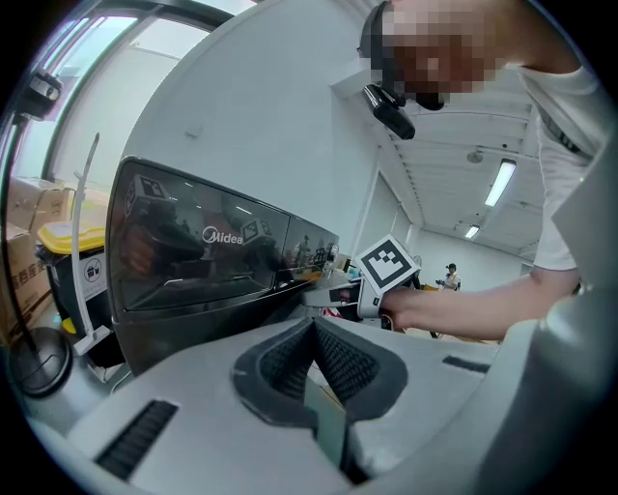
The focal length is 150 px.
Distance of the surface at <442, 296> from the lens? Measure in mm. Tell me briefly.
The surface at <442, 296> sits 157 mm from the camera.
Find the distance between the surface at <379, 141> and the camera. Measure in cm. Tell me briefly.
Measured from the camera, the surface at <379, 141> is 176 cm away.
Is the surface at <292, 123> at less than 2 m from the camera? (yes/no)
Yes.
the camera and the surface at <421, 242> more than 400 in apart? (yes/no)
No.
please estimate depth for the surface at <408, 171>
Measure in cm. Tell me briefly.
The estimated depth of the surface at <408, 171> from the camera is 245 cm.
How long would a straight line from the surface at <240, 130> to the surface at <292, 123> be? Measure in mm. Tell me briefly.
The estimated distance from the surface at <292, 123> to the surface at <240, 130> is 442 mm.
